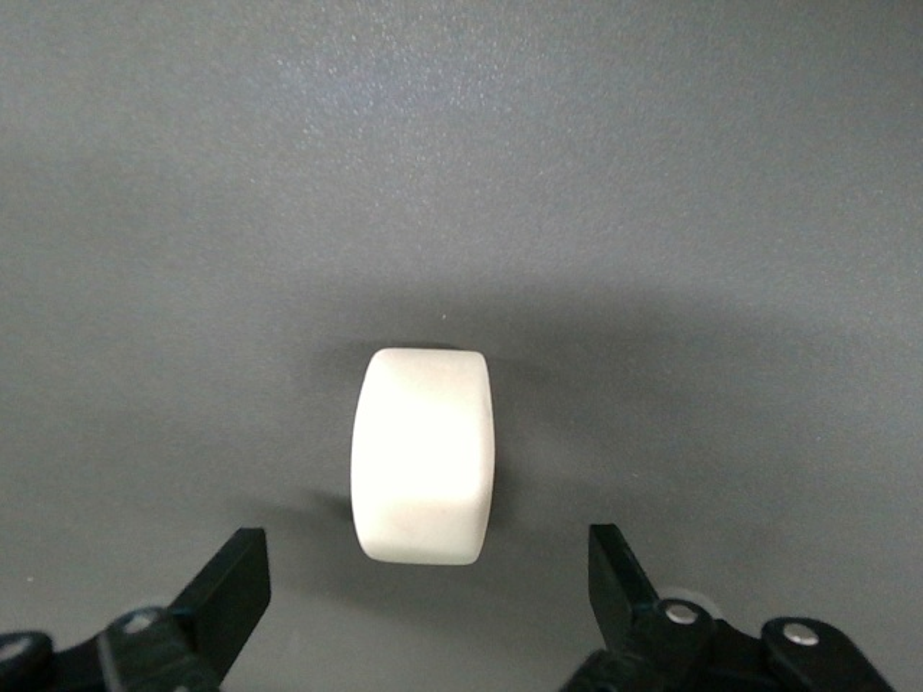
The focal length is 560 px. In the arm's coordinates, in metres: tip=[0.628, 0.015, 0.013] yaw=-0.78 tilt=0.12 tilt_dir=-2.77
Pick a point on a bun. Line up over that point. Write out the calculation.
Bun: pixel (424, 456)
Going straight down, the gripper lands at: (437, 530)
Offset right in the image ≈ 0.002 m
Offset up in the image ≈ 0.043 m
Image right, in the arm's axes = (cos(yaw), sin(yaw)) = (cos(-0.78), sin(-0.78)) = (0.711, -0.703)
Image up, in the arm's axes = (-sin(yaw), cos(yaw)) = (0.703, 0.711)
Move = offset right × image right + offset up × image up = 0.002 × (0.711, -0.703) + 0.043 × (0.703, 0.711) = (0.032, 0.029) m
New position = tip + move = (0.628, 0.015) + (0.032, 0.029) = (0.660, 0.044) m
Length of the move = √(0.032² + 0.029²) = 0.043 m
Lined up already (within 0.02 m)? 0.043 ≥ 0.02, so no
